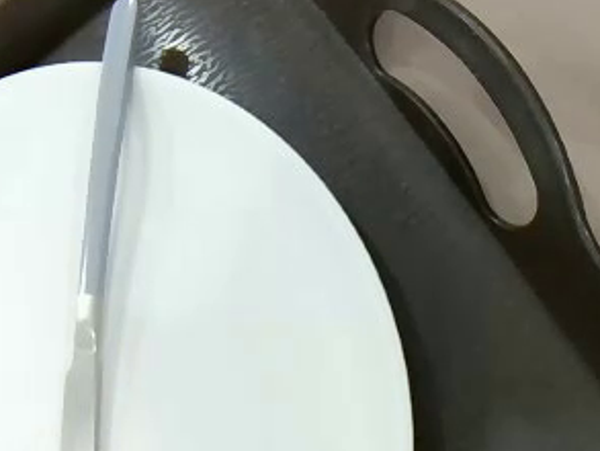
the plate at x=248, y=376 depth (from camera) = 9.1 inches
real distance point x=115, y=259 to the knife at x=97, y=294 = 0.5 inches
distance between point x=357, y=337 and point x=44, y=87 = 5.7 inches
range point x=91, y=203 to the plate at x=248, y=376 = 3.2 inches
